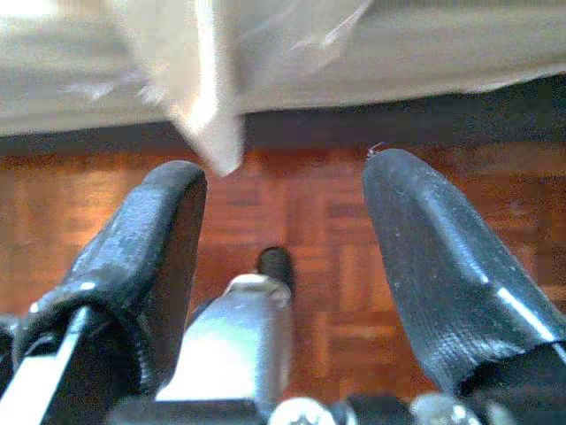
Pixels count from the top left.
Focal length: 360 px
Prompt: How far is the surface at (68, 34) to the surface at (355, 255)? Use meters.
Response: 0.53 metres

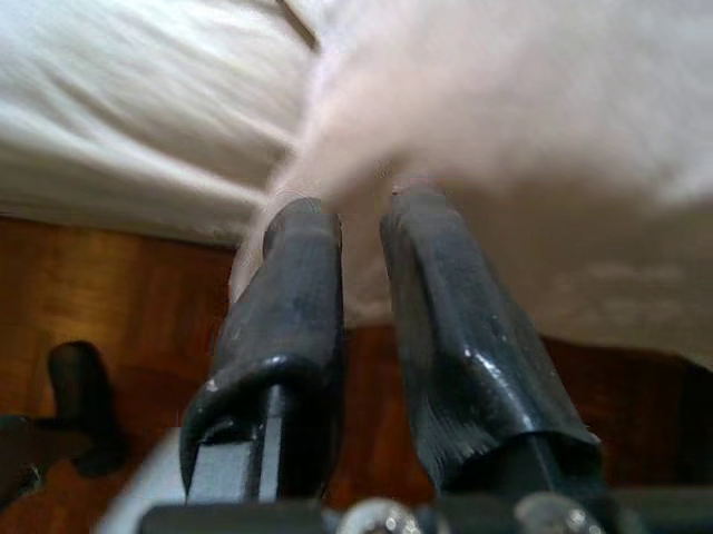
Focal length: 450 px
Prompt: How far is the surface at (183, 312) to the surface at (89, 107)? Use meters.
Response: 0.45 metres

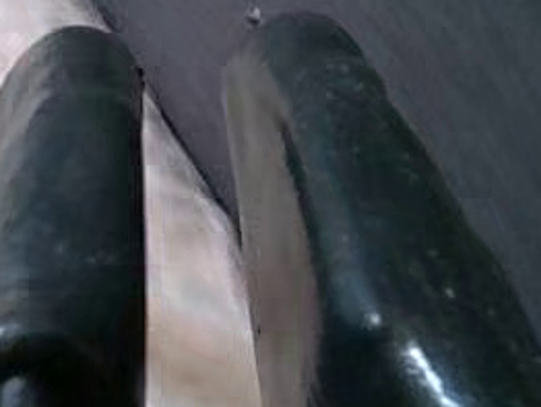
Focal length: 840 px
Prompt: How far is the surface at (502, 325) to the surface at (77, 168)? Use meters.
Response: 0.03 metres

